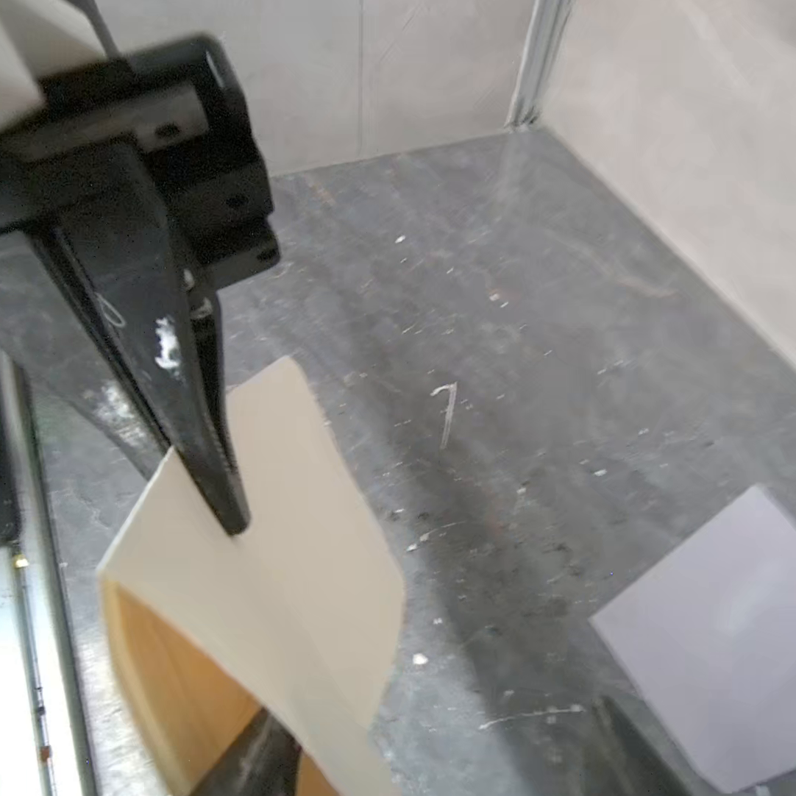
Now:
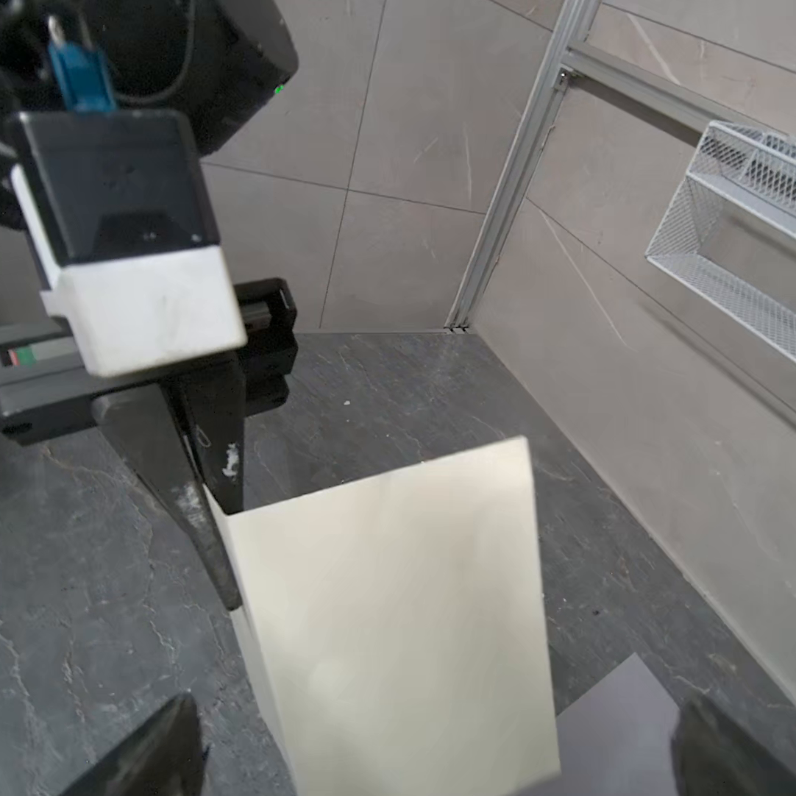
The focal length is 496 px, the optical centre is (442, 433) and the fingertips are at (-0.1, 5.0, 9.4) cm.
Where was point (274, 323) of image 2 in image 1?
[214, 123]
